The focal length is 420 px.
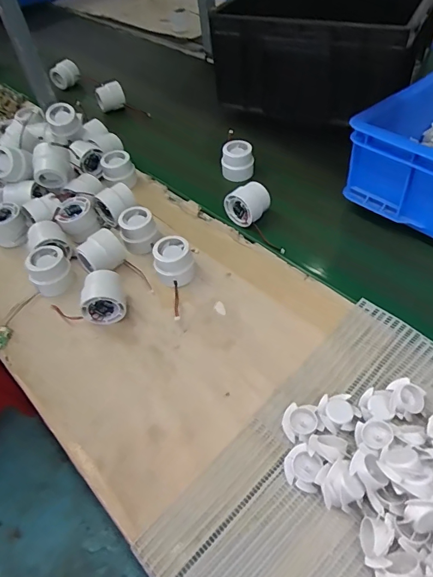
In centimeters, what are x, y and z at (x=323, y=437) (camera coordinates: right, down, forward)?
(10.2, 14.2, 40.1)

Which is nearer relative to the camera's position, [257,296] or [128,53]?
[257,296]

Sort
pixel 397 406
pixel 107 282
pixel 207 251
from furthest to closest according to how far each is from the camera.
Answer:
1. pixel 207 251
2. pixel 107 282
3. pixel 397 406

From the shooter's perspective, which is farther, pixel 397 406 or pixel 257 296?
pixel 257 296

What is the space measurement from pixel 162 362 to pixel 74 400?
4.10 inches

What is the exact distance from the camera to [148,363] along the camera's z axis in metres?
0.486

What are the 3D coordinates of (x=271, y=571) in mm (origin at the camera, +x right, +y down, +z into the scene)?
(46, 235, 350)

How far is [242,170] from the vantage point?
2.320 ft

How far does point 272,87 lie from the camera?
2.538 feet

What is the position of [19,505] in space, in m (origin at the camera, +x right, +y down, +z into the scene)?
(-0.536, 0.589, 1.147)

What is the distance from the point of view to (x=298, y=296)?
53.6 centimetres

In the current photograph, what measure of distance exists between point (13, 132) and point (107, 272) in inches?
12.04

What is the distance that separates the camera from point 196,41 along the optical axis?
1081 millimetres

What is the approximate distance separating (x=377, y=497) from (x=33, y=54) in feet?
2.923

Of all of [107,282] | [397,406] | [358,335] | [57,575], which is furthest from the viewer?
[57,575]

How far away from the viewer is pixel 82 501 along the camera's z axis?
112.9 cm

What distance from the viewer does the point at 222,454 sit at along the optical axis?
42.0cm

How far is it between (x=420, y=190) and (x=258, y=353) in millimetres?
294

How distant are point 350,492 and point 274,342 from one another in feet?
0.612

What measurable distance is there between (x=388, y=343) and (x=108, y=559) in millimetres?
937

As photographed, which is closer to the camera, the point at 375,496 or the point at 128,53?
the point at 375,496

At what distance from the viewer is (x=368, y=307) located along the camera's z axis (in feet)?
1.668

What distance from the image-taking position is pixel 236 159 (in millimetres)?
693
